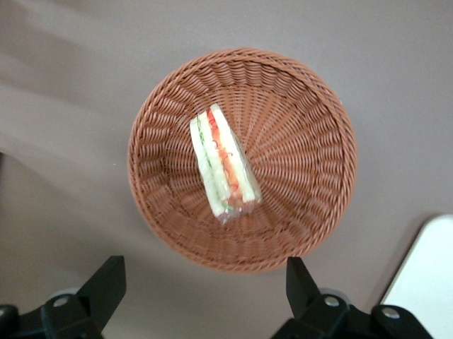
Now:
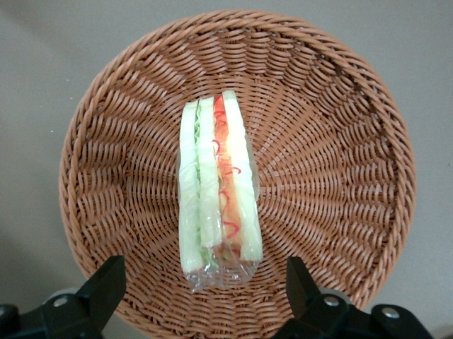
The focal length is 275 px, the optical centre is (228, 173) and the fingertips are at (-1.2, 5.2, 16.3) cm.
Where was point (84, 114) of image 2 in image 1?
[137, 130]
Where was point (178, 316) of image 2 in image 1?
[214, 248]
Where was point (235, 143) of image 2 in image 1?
[225, 138]
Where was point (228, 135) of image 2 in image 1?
[220, 135]
